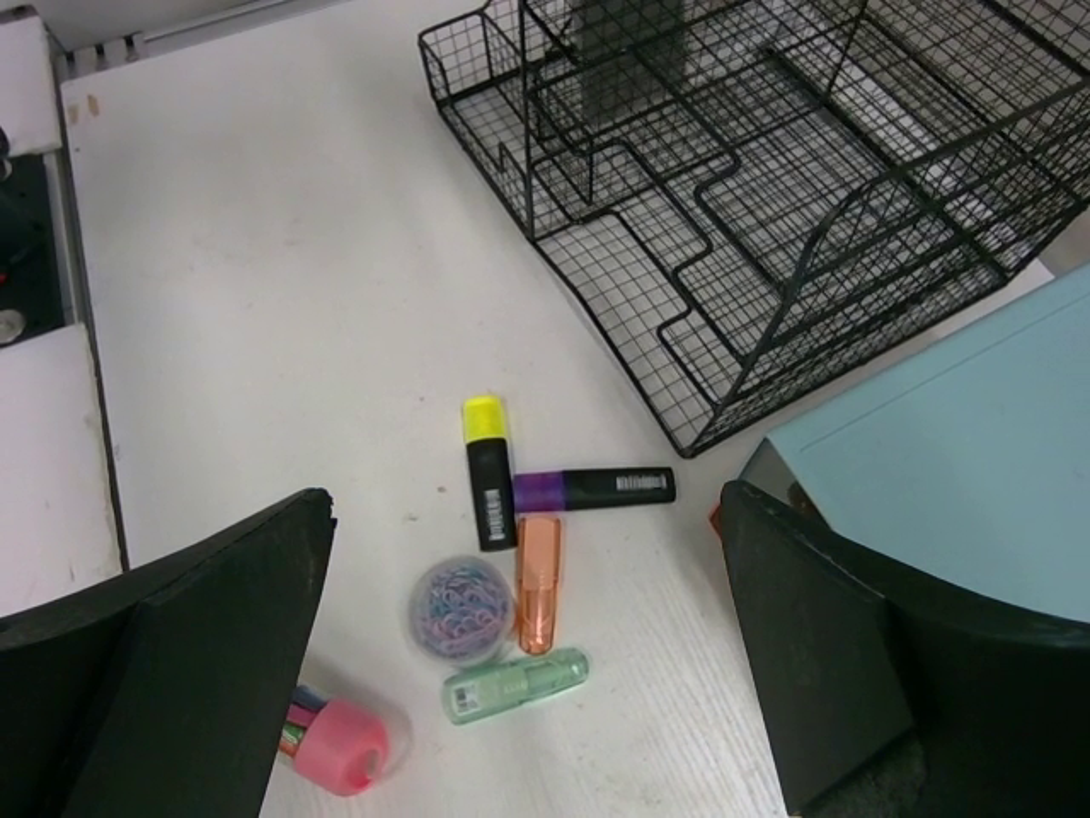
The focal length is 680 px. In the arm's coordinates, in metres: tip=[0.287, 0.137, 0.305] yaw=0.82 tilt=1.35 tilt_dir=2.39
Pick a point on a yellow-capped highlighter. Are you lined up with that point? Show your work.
Yellow-capped highlighter: at (482, 413)
Going straight down, the gripper lands at: (540, 662)
Error right in the image ≈ -0.038 m
Error up in the image ≈ 0.158 m
Image right, in the arm's axes = (cos(yaw), sin(yaw)) = (cos(0.82), sin(0.82)) = (0.682, 0.731)
Image up, in the arm's axes = (-sin(yaw), cos(yaw)) = (-0.731, 0.682)
Move = error right · image right + error up · image up = -0.038 · (0.682, 0.731) + 0.158 · (-0.731, 0.682) = (-0.141, 0.080) m
Goal = tip + move = (0.287, 0.137) + (-0.141, 0.080) = (0.146, 0.217) m
Distance to move = √((-0.141)² + 0.080²) = 0.162 m
Lined up (within 0.02 m)? 0.162 ≥ 0.02, so no
